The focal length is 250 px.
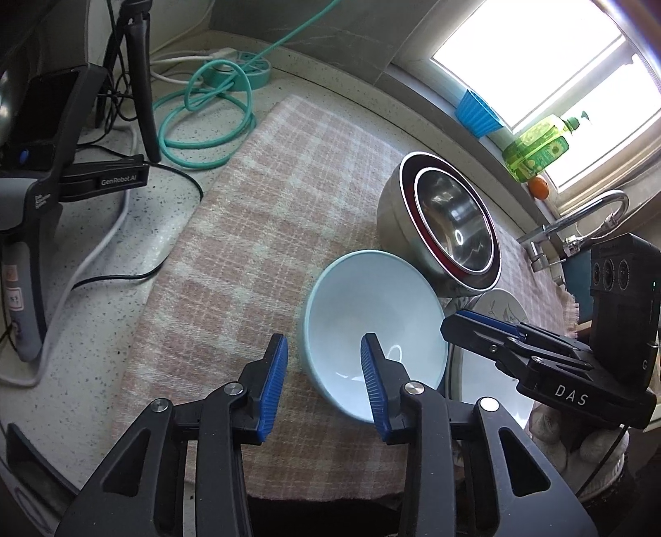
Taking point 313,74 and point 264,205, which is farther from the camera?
point 313,74

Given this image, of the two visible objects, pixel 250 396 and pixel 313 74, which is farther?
pixel 313 74

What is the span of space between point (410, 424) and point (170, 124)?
358mm

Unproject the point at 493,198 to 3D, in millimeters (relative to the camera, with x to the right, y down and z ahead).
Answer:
(417, -190, 510)

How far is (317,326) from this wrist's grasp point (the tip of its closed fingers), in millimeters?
19

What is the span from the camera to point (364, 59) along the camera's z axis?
0.33m

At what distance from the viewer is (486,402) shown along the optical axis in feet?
0.21

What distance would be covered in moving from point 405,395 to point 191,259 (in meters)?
0.16

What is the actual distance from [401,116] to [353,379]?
0.47 meters

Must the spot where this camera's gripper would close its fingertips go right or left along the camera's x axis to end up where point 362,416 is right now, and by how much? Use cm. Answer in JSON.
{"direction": "right", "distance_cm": 2.1}

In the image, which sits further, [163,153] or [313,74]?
[313,74]

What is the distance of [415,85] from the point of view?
0.38 metres

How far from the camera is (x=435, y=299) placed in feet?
0.57

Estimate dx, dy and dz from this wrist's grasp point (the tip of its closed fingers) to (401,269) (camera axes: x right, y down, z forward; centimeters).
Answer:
(5.4, -3.9, 4.4)

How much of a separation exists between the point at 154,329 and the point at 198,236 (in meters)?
0.08

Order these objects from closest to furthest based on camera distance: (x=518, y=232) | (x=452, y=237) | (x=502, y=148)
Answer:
(x=452, y=237) → (x=502, y=148) → (x=518, y=232)

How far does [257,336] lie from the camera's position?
0.17m

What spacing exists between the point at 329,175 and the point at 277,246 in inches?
4.09

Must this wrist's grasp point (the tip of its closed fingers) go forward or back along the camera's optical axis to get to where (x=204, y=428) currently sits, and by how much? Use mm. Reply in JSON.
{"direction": "back", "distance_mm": 74}

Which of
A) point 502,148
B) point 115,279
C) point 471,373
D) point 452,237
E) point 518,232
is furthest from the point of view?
point 518,232

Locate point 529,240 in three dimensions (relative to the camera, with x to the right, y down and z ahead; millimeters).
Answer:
(445, -75, 421)

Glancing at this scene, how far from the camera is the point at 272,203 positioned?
0.695 ft

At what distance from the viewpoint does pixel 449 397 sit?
0.17 metres

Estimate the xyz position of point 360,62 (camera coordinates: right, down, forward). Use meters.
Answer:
(0.063, -0.383, 0.338)

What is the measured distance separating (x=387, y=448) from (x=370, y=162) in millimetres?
312

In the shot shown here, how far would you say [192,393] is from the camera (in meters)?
0.14

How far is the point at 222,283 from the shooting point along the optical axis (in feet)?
0.57
